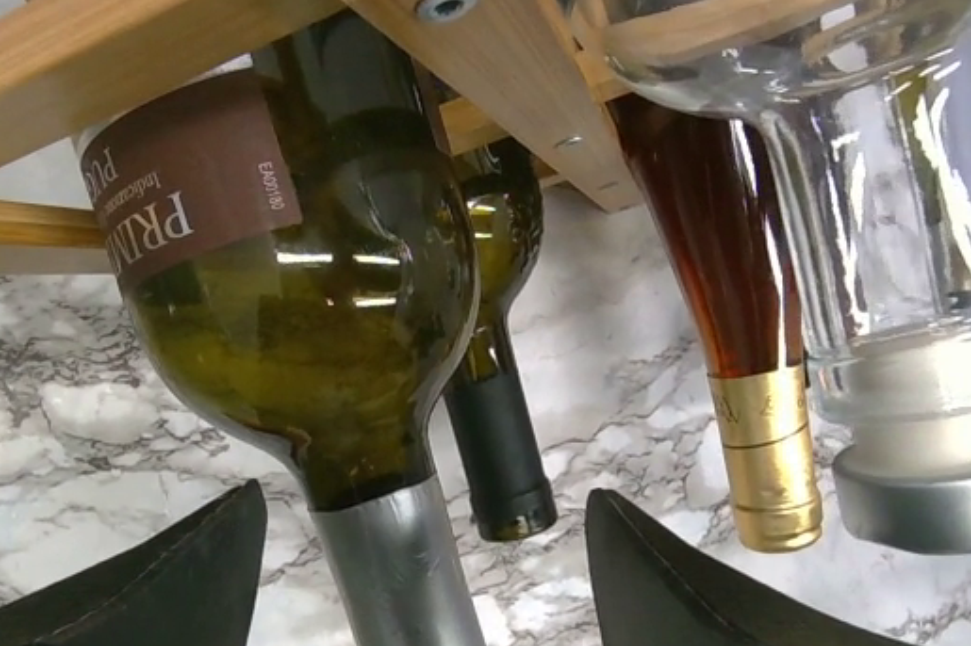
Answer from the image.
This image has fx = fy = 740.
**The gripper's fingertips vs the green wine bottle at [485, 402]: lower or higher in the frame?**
lower

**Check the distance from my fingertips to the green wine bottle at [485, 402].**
10.5 centimeters

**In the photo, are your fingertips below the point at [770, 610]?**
no

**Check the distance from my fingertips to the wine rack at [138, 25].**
9.5 centimeters

